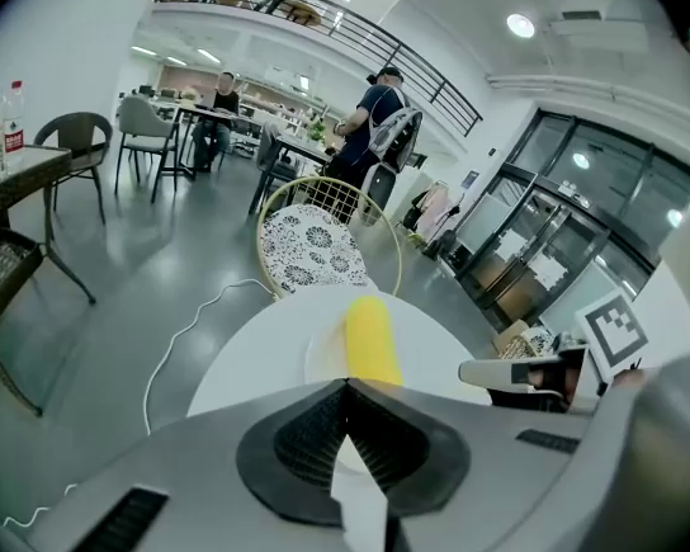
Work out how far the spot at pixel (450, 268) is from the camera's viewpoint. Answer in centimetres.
409.0 cm, roughly.
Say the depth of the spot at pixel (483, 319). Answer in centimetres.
It's roughly 298.0 cm from the lens.
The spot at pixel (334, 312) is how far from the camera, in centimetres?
Roughly 26.0 cm from the viewpoint.
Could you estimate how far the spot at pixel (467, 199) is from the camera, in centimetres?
375.2 cm from the camera.
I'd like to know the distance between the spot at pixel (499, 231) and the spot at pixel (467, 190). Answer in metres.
Estimated: 1.163 m.
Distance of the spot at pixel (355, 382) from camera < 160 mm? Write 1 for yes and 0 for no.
1
